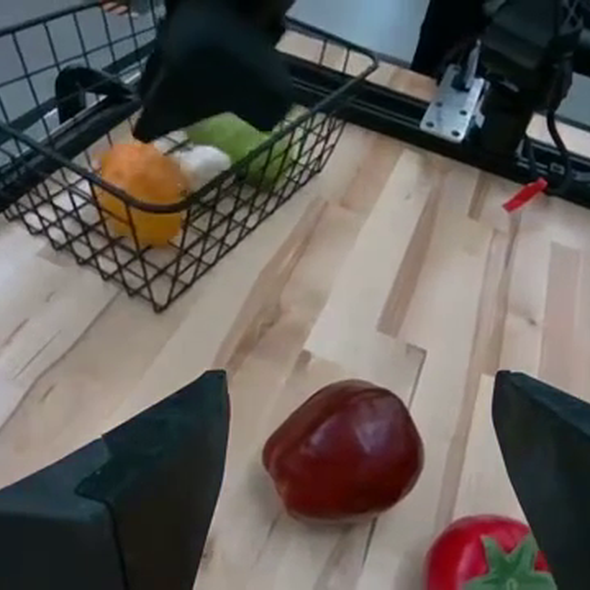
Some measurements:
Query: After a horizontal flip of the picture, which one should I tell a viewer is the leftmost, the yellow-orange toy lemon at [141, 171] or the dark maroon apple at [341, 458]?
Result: the dark maroon apple
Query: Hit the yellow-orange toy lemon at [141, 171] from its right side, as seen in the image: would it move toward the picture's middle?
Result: no
